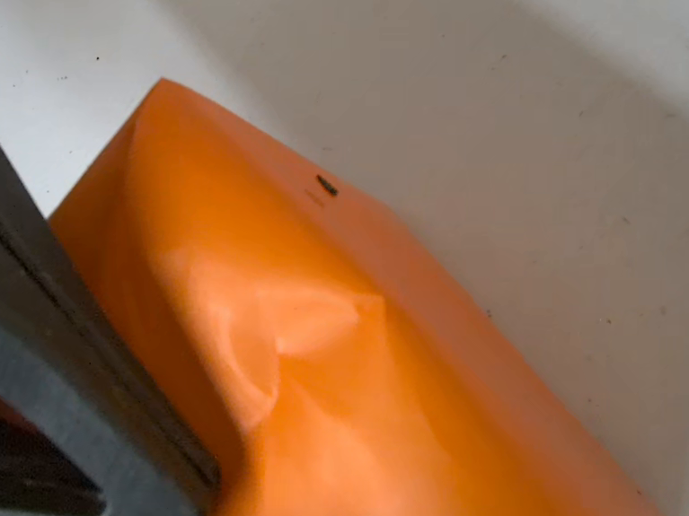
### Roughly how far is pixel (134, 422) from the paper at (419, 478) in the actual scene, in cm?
The distance is about 4.0 centimeters.

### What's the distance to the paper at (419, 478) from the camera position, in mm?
The depth is 84 millimeters.

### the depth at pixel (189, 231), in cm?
Roughly 9.3 centimeters from the viewpoint.

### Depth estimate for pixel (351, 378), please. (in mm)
88 millimeters.

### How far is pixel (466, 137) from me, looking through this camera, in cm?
About 22.4 centimeters.

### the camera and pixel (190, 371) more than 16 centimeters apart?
no

